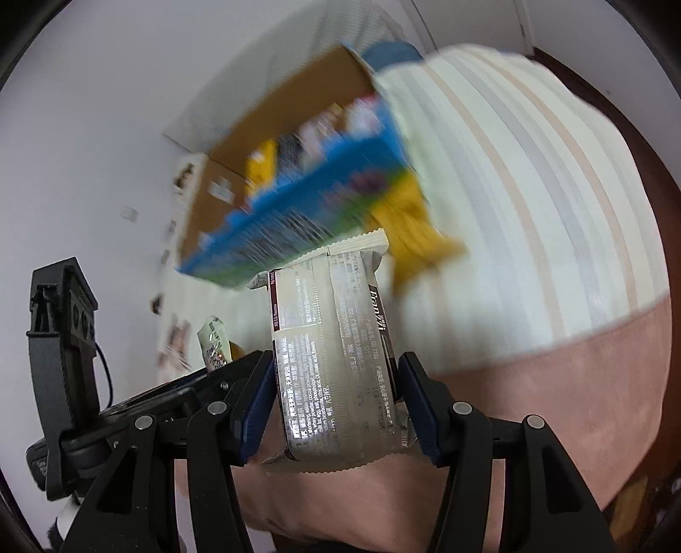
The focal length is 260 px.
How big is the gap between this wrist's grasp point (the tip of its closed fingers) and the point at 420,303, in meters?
0.12

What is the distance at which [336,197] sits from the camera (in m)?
0.23

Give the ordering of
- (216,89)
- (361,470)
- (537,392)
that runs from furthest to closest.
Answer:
(216,89)
(361,470)
(537,392)

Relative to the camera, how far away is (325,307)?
4.49 inches

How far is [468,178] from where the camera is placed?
208 mm

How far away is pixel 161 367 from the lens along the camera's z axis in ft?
1.58

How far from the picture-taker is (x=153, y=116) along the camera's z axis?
1097 mm

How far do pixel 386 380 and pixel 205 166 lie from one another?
1.544 feet

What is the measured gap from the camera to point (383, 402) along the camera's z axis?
9.7 centimetres

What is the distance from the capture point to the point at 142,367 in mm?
865

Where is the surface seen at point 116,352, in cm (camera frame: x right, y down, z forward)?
(-92.2, 27.0, 78.1)

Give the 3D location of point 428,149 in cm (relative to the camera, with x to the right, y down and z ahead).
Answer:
(9.6, -14.5, 23.9)

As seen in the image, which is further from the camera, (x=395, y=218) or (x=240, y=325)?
(x=240, y=325)

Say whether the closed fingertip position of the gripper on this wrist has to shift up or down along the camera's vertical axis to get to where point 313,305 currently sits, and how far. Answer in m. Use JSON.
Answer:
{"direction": "up", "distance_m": 0.029}

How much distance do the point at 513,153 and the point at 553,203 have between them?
2.46 inches

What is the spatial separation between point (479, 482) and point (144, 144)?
6.131 feet

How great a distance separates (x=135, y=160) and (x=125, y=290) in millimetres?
791

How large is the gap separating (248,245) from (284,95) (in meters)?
0.25

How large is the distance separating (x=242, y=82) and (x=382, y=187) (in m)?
1.51

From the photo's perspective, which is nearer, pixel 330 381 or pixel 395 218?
pixel 330 381

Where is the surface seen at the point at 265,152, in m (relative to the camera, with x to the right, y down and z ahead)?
(-0.118, -0.221, 0.378)

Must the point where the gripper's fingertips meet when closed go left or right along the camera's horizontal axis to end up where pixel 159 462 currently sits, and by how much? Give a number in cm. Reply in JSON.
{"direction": "left", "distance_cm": 5.4}

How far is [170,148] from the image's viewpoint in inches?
50.48

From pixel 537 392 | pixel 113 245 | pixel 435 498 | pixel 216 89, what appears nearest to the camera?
pixel 537 392

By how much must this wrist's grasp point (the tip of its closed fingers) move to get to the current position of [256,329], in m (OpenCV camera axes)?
(-0.113, 0.021, 0.216)

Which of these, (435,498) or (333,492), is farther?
(333,492)

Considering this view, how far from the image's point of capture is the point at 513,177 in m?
0.18
